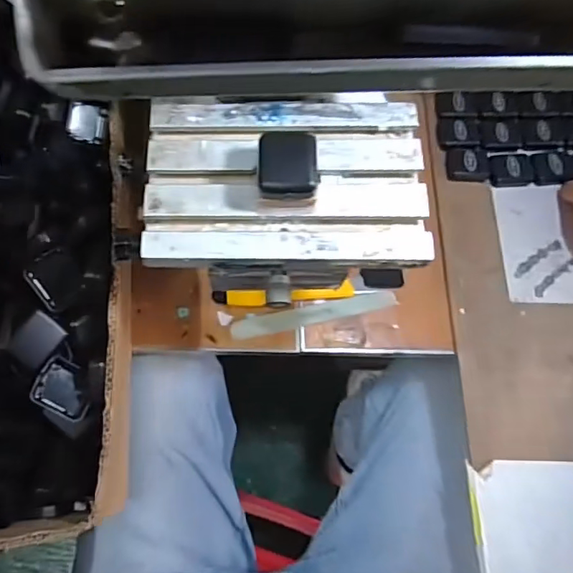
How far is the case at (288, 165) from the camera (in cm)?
33.5
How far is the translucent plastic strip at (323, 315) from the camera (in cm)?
55.3
